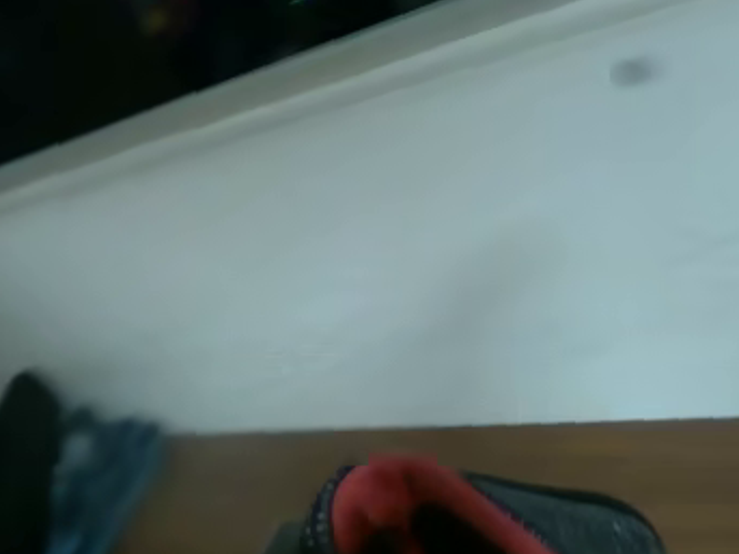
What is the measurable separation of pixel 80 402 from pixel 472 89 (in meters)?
0.709

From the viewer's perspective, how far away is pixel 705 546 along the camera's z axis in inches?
20.81

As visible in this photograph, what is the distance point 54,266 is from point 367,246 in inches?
14.08

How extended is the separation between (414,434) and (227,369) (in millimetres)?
218

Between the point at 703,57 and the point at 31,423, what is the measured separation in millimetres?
795

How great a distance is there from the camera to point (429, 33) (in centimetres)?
45.8

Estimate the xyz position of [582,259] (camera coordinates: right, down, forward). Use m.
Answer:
(0.158, -0.013, 0.532)

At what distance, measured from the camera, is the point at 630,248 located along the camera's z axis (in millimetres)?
512

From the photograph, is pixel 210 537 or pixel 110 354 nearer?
pixel 210 537

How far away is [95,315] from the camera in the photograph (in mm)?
764

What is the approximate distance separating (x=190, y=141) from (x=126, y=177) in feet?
0.305

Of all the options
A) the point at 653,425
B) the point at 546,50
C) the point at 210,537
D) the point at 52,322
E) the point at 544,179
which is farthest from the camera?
the point at 52,322

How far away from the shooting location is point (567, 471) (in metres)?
0.622

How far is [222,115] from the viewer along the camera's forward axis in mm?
526

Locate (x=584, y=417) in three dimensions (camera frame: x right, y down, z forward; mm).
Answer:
(198, 130, 656)

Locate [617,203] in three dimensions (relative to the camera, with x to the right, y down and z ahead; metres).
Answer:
(0.167, -0.050, 0.487)

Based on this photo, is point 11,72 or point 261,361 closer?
point 261,361

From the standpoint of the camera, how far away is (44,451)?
804 mm

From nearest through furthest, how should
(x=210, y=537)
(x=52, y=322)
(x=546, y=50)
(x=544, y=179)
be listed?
1. (x=546, y=50)
2. (x=544, y=179)
3. (x=210, y=537)
4. (x=52, y=322)

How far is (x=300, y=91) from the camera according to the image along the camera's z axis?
1.609ft

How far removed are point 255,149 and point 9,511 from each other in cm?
50.4

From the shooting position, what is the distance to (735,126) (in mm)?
427

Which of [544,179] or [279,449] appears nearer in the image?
[544,179]
